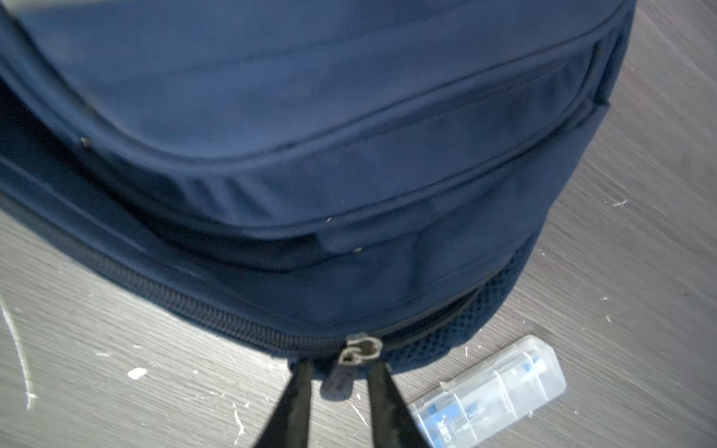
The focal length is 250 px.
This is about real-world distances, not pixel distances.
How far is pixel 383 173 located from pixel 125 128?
0.086 metres

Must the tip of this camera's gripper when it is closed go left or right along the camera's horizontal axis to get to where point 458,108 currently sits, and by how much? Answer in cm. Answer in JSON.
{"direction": "right", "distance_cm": 5.1}

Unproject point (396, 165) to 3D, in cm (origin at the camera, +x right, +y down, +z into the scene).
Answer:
(2.1, -2.4, 10.4)

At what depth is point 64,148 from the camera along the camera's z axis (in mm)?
75

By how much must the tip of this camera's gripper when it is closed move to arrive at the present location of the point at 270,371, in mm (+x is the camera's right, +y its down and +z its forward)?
(-53, 49, 89)

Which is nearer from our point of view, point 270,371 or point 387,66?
point 387,66

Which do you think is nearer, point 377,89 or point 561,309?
point 377,89

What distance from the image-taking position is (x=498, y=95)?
0.116 metres

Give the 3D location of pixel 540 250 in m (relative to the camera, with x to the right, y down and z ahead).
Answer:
(0.151, 0.017, 0.193)

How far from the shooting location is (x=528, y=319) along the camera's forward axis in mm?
200

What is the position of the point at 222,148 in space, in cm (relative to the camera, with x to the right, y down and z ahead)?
(-4.0, -2.4, 8.2)

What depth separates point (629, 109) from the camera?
0.187m

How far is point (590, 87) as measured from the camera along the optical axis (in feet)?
0.439

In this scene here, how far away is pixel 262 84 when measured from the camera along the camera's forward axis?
82 mm

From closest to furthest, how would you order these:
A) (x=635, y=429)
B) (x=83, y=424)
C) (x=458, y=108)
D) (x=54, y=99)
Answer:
(x=54, y=99) → (x=458, y=108) → (x=83, y=424) → (x=635, y=429)

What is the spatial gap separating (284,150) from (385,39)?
52mm

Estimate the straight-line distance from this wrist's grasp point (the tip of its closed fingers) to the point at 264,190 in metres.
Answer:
0.069

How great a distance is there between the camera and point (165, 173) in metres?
0.081

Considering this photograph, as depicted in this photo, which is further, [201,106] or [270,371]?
[270,371]

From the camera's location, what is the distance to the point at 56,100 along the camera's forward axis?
0.070 m

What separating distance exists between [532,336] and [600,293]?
0.221 feet

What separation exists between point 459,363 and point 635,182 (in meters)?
0.189

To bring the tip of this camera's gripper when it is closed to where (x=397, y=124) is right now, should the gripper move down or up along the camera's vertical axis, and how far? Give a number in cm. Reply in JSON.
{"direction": "up", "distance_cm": 8.8}

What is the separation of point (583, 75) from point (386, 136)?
11.9cm

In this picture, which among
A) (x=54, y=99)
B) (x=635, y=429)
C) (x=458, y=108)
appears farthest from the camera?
(x=635, y=429)

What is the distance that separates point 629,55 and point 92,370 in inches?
17.05

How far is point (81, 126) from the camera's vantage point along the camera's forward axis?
0.073m
